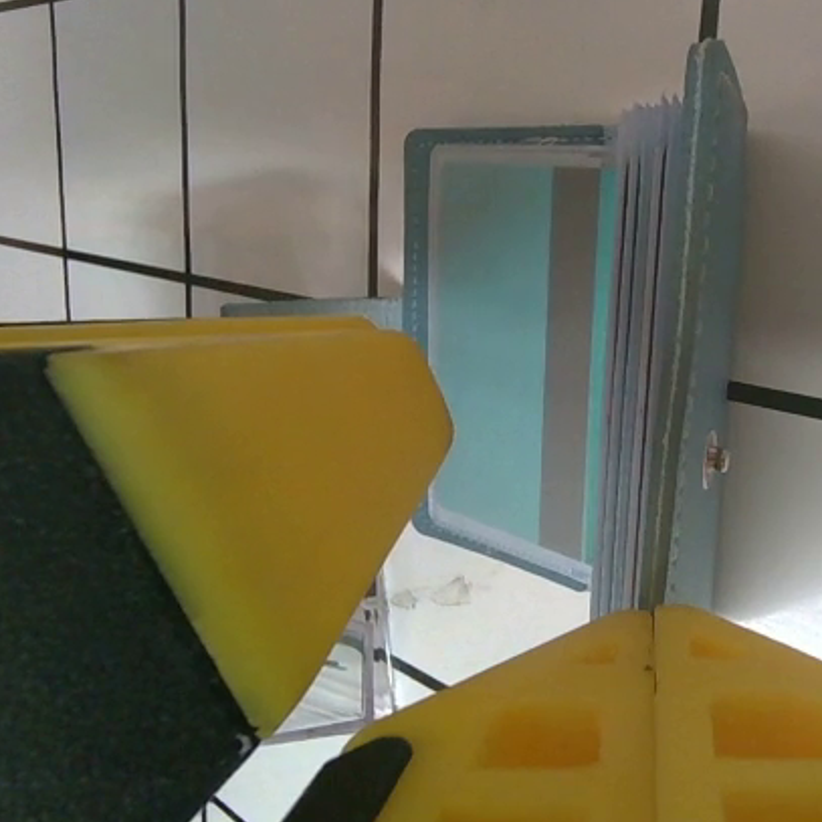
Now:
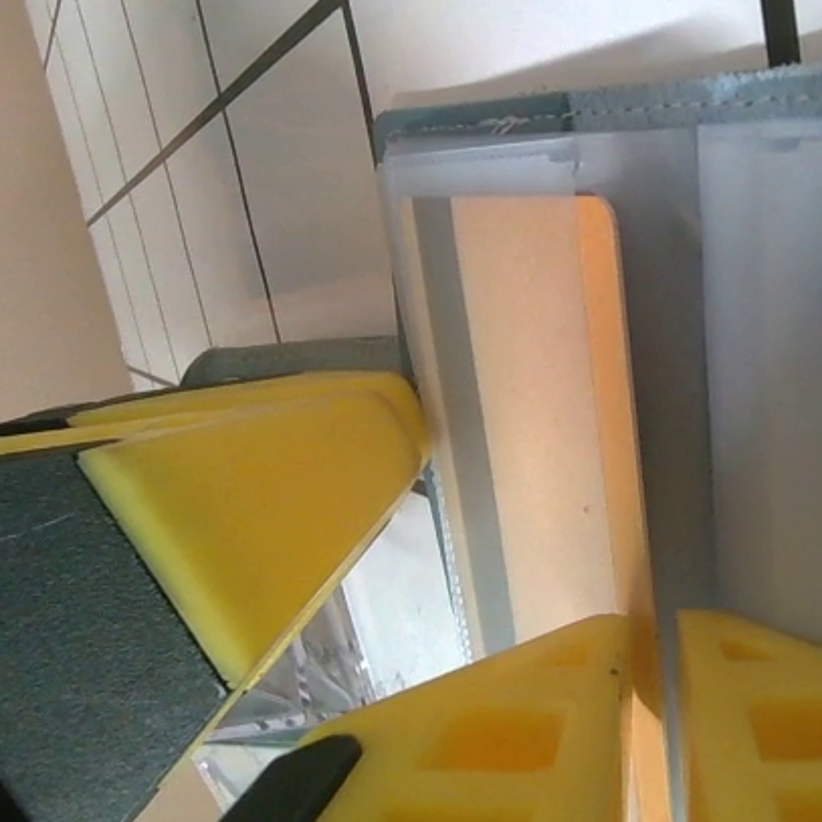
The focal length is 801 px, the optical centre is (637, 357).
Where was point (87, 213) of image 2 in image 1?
out of view
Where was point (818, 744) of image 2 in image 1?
on the gripper
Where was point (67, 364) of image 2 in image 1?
out of view
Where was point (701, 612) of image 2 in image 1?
on the gripper
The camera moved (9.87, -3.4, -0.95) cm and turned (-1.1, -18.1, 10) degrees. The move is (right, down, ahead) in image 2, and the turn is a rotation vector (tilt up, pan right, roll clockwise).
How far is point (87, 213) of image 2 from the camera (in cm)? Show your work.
In image 1: out of view, so can't triangulate
Depth by eye ≈ 52.2 cm
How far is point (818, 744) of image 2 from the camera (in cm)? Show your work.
In image 1: it moves with the camera, so can't triangulate
Depth by eye ≈ 7.2 cm
